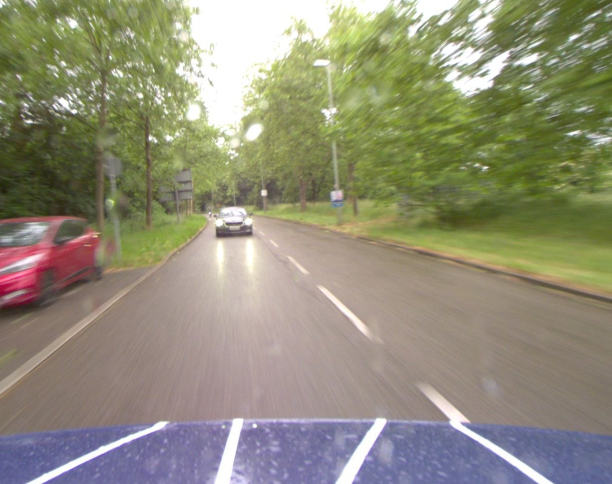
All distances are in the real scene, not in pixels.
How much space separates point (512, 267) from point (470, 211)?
8.01m

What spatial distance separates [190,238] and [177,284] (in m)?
10.8

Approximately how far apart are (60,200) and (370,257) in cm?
2038

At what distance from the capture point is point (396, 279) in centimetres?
890

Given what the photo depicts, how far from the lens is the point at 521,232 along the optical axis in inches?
520

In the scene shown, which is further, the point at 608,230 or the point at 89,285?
the point at 608,230

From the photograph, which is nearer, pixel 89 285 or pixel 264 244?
pixel 89 285

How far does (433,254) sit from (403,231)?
3.80 metres

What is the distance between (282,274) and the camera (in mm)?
9655

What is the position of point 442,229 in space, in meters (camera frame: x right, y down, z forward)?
(4.70, -0.52, 16.30)

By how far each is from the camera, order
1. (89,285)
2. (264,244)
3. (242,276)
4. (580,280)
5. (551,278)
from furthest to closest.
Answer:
(264,244) → (242,276) → (89,285) → (551,278) → (580,280)

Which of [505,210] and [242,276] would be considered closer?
[242,276]

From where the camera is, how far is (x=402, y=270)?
9.92m

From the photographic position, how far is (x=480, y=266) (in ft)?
31.4

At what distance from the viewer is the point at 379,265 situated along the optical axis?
10.6 metres

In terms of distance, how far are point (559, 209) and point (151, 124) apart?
931 inches

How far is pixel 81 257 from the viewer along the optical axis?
761cm

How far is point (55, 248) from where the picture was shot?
676cm

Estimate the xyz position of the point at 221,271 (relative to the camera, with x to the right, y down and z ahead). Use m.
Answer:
(-2.20, 0.72, 10.49)

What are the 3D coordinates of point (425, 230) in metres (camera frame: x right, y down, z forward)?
(3.86, -0.44, 15.29)

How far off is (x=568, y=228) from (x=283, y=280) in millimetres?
7591

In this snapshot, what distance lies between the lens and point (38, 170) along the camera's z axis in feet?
68.8

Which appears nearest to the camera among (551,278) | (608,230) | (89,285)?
(551,278)
